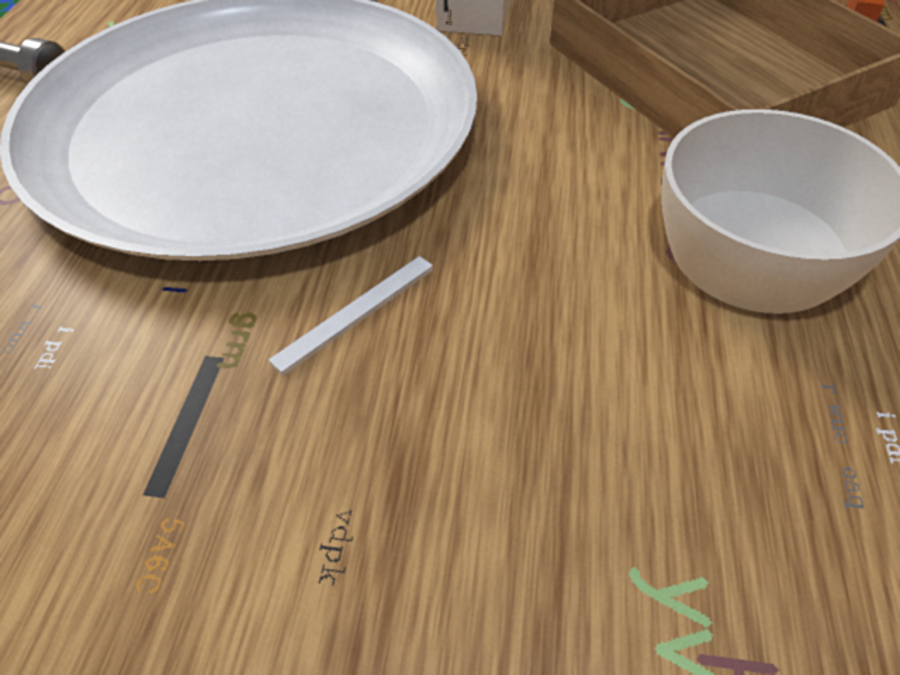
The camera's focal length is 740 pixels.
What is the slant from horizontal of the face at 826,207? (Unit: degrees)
68°
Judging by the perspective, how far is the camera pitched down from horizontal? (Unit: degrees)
50°
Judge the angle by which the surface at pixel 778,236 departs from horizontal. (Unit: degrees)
0°
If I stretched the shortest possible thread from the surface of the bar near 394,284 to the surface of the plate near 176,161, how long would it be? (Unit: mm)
27 mm
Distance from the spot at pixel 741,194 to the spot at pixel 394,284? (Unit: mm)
196 mm
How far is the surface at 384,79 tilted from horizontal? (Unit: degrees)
0°
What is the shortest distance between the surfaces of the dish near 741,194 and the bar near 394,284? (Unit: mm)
116 mm
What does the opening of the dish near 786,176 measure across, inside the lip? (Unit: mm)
105 mm
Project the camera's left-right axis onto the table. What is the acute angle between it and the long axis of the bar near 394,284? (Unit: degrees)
45°
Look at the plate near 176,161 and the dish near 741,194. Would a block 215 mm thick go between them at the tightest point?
no
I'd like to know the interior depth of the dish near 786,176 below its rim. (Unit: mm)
42 mm
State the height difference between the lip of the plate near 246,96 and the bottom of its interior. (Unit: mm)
18 mm
